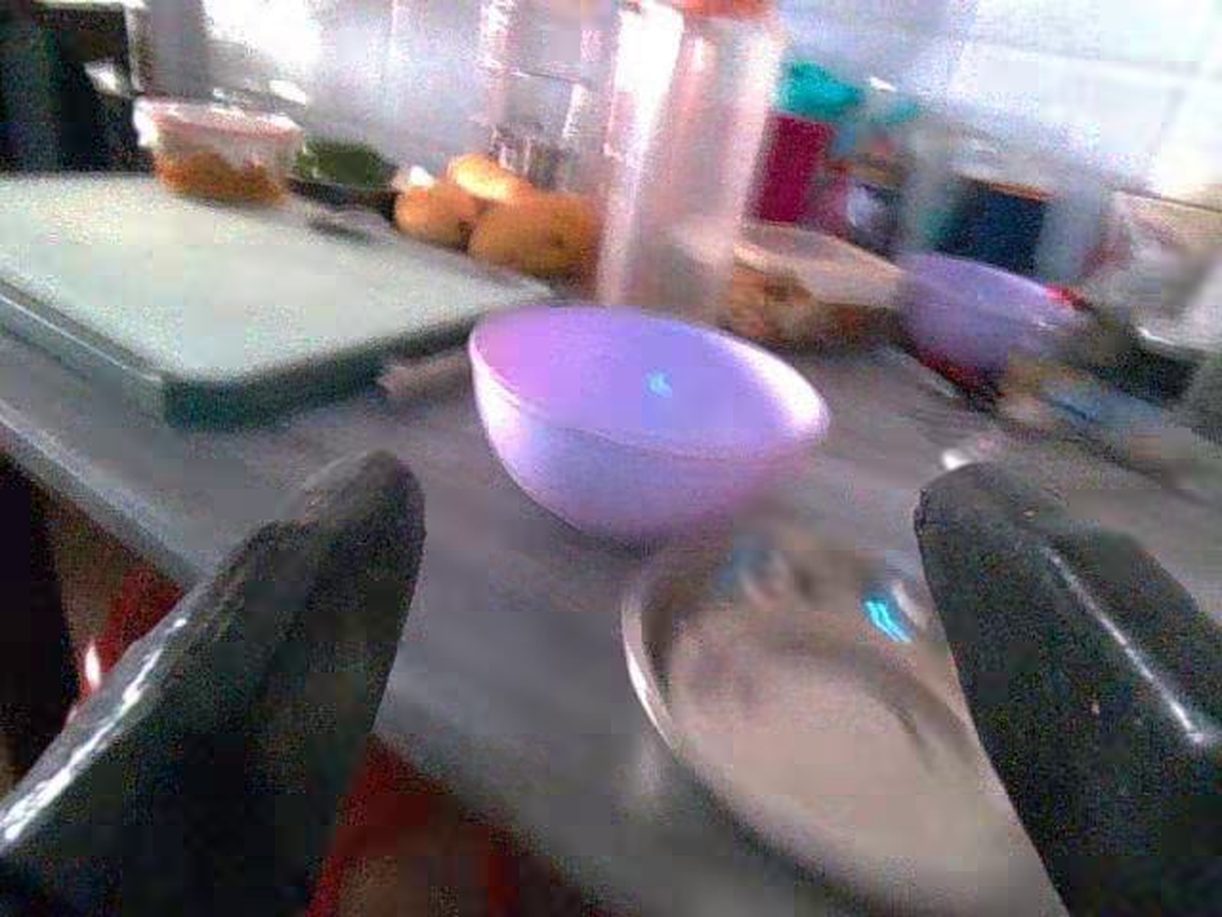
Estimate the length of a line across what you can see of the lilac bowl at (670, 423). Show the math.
Real size ≈ 12.5 cm
Opposite edges: (482, 423), (829, 423)
Size in pixels = 829 - 482 = 347 px
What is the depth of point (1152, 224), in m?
0.576
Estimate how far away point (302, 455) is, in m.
0.316
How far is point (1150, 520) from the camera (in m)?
0.403
